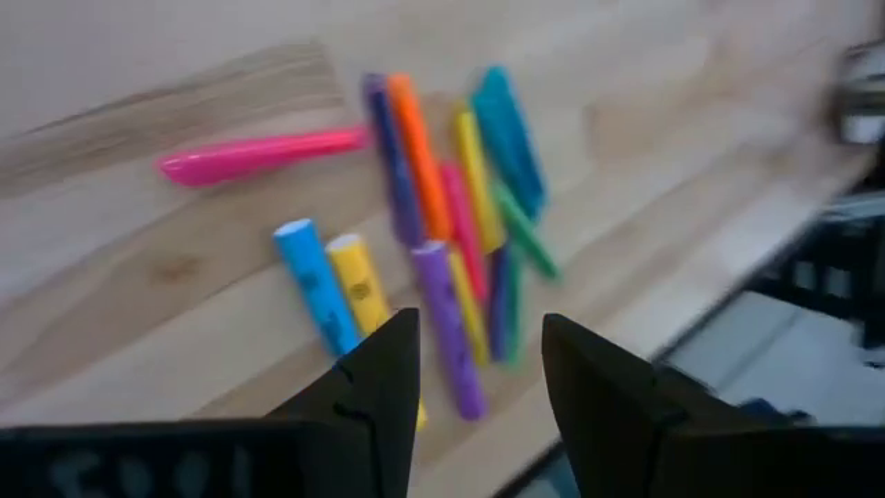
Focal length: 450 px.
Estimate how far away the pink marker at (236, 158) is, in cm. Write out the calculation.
Actual size ≈ 8.6 cm
Edge pixels: (166, 176), (367, 127)
Size in the image = sqrt((367 - 166)^2 + (176 - 127)^2) = 207 px
Depth = focal length * actual size / size in the image = 450 * 8.6 / 207 = 18.7 cm
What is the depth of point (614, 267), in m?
0.329
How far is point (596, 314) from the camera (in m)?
0.333
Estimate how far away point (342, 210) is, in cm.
21.7
